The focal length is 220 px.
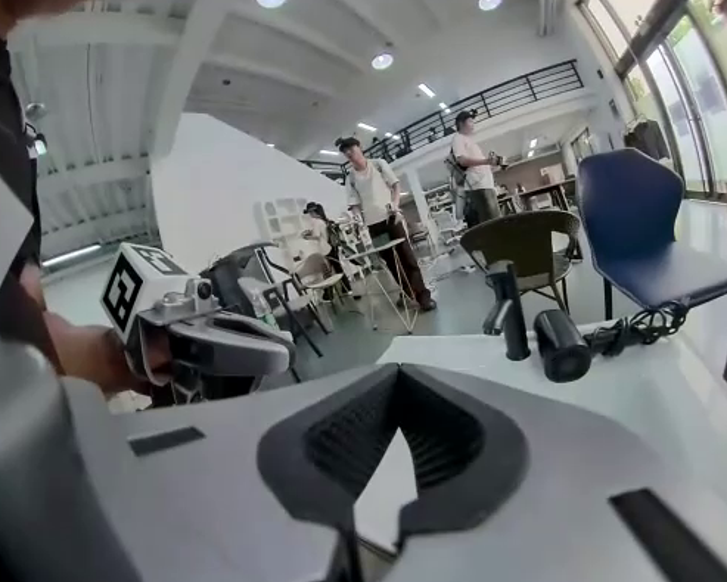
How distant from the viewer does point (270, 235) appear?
10.961ft

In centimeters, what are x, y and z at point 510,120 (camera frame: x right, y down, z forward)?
(326.3, -385.2, 340.9)

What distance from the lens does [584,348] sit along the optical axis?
0.213 metres

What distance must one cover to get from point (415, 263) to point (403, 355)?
1462mm

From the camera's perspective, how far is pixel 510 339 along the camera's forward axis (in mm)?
335

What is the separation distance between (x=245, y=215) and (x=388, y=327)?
2.634 metres

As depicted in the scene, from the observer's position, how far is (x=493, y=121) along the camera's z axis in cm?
362.1

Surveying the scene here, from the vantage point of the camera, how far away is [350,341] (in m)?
1.927

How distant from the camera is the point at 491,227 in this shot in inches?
27.57

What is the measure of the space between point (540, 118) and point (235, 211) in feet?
20.408

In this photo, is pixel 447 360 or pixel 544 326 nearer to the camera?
pixel 544 326

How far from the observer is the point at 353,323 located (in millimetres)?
2330

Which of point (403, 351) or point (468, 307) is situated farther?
point (468, 307)

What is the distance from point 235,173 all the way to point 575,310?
4.246 meters

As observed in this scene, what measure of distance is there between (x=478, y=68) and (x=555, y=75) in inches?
73.38

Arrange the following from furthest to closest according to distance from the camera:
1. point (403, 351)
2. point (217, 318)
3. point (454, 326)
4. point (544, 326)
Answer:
point (454, 326)
point (403, 351)
point (544, 326)
point (217, 318)

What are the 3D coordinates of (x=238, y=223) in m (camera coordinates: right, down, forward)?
(-1.775, -0.883, 2.884)

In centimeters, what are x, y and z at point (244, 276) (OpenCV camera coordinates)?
(-109.8, -11.0, 197.8)

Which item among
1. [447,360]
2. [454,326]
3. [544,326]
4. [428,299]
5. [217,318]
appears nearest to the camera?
[217,318]

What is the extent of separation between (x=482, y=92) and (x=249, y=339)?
642.6cm

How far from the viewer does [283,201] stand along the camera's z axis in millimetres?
3656

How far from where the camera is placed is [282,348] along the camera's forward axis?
182 mm

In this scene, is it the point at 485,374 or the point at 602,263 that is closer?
the point at 485,374
